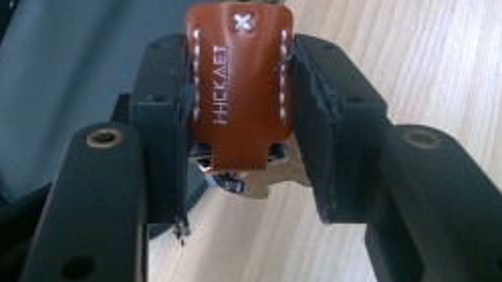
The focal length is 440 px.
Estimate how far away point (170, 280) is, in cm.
25.4
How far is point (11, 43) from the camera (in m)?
0.266
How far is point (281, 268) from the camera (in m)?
0.256
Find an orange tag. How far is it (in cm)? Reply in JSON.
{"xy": [238, 33], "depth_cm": 10.1}
